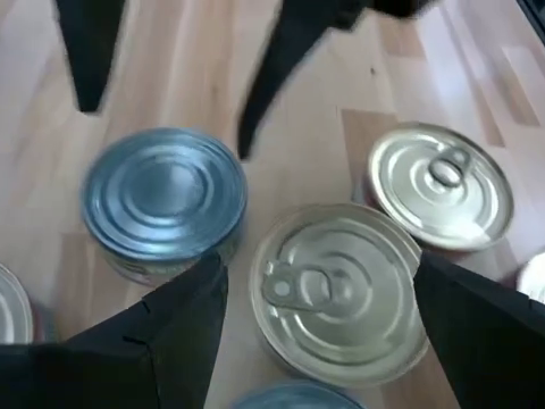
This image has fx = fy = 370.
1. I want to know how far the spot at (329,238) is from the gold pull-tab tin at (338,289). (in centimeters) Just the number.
2.6
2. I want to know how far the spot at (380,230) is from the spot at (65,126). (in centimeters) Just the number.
21.1
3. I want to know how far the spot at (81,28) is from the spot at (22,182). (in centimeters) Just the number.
12.2
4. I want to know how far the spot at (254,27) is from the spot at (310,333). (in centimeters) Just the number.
27.4
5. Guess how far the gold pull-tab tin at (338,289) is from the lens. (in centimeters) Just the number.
16.7
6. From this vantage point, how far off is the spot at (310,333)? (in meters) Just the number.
0.154
